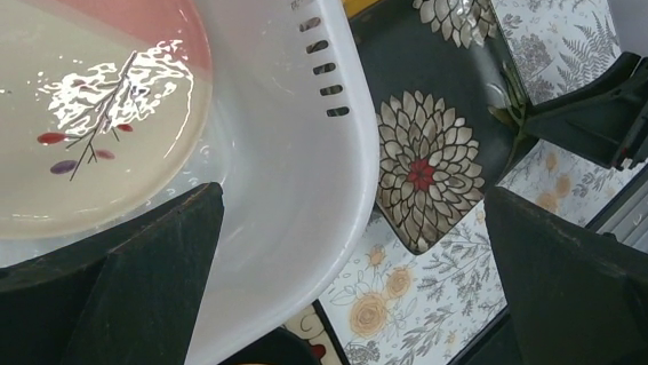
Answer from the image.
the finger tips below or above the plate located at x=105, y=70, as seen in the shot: Below
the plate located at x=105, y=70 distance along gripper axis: 14.2 cm
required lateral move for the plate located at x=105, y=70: Left
